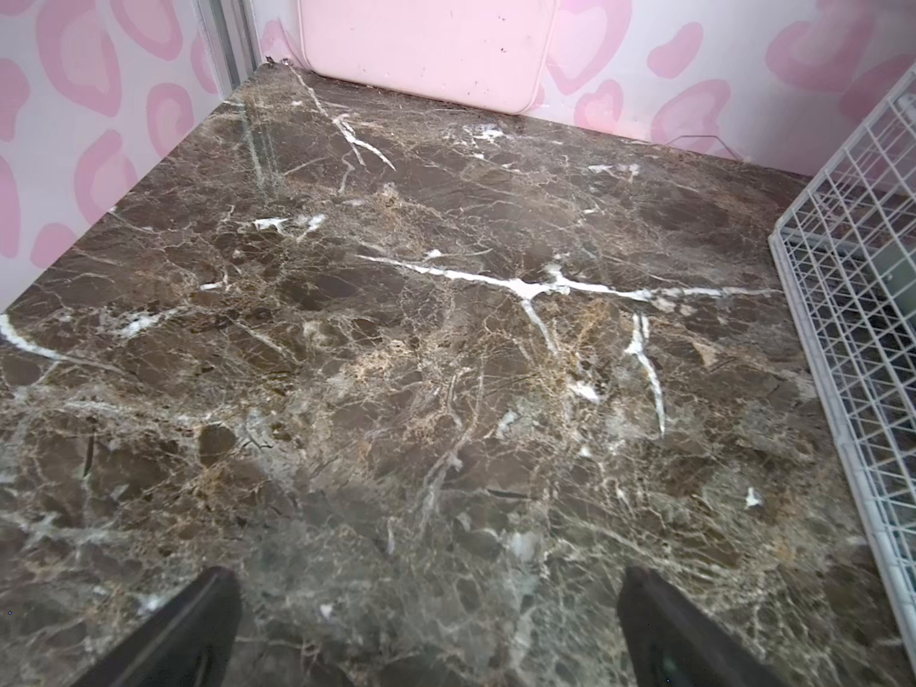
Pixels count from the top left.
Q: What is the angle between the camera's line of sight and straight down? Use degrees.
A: 38
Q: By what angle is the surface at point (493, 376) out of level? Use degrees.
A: 0
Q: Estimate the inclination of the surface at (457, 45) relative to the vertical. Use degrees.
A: 10
